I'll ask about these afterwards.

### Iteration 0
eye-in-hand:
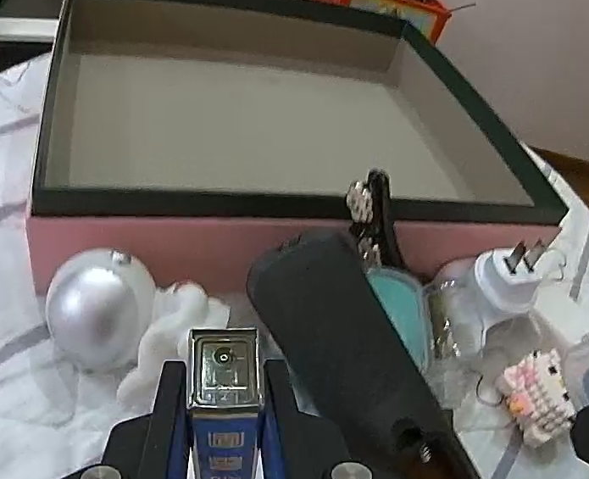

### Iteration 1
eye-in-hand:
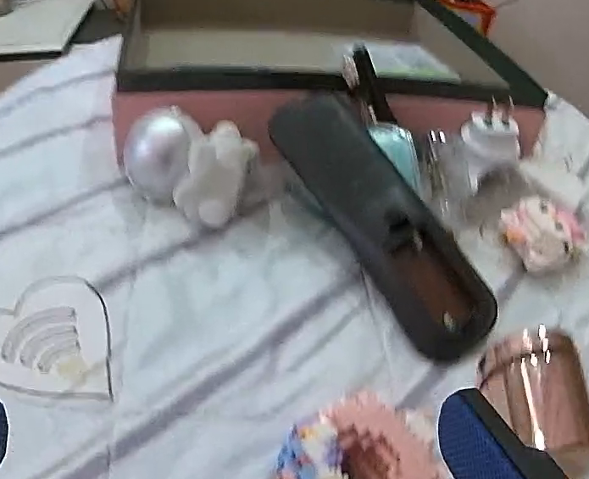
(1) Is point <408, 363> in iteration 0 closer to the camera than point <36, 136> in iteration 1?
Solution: Yes.
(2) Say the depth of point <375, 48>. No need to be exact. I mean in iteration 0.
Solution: About 433 mm.
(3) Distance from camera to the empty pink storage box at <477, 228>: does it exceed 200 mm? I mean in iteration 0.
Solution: Yes.
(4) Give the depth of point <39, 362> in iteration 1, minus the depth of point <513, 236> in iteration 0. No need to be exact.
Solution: -90 mm.
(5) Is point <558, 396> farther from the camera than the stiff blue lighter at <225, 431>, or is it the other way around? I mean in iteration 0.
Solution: Point <558, 396>.
